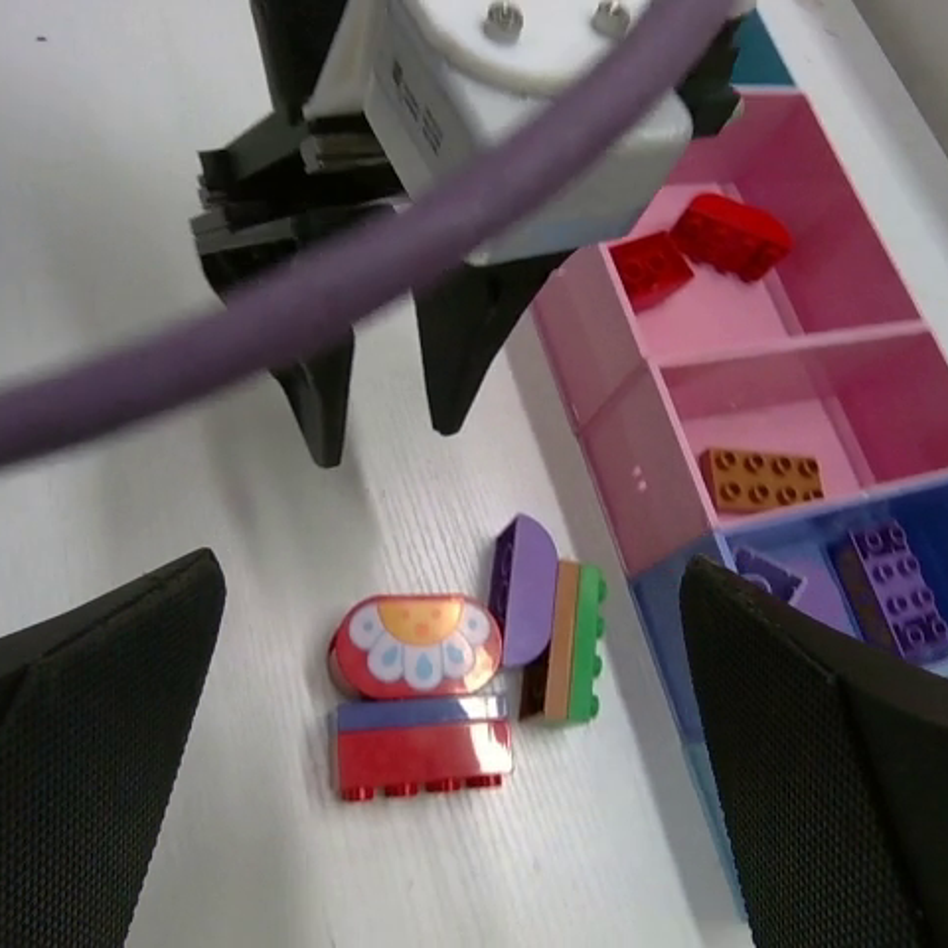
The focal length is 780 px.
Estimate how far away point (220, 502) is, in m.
0.322
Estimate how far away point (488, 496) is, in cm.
35.7
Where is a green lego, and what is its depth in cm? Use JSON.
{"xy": [587, 662], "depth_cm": 30.7}
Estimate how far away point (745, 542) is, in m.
0.323
